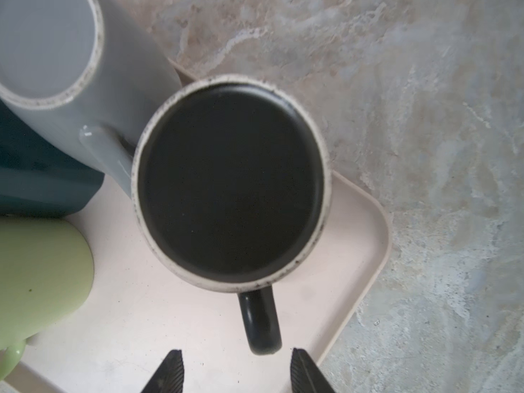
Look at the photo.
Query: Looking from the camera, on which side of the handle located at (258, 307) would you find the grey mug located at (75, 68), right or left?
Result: left
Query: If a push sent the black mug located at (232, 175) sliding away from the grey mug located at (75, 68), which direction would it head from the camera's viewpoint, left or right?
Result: right
